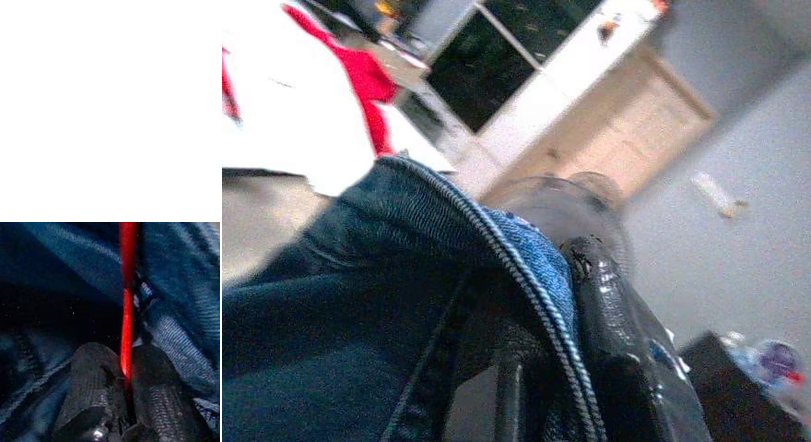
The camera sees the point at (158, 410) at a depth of 6.4 cm.
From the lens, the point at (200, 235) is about 6.4 cm away.
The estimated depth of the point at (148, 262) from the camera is 8.3 cm.
